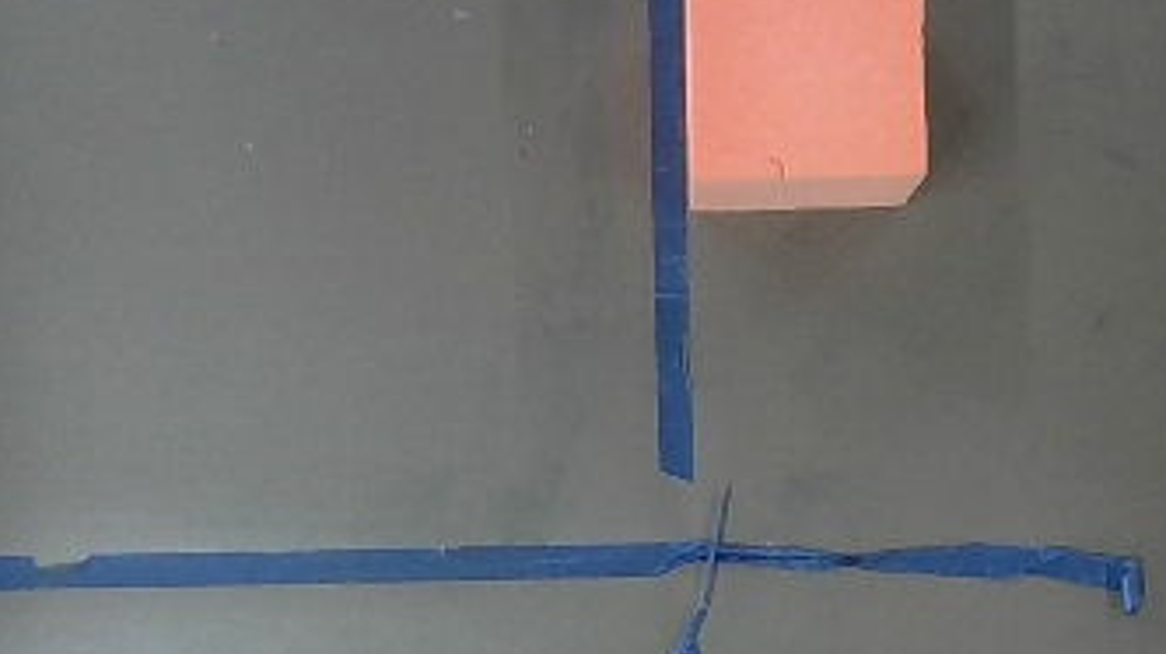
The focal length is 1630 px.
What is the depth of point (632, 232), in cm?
47.4
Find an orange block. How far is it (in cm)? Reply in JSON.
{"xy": [807, 96], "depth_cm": 41.4}
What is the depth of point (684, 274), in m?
0.475
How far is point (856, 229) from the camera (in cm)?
47.4
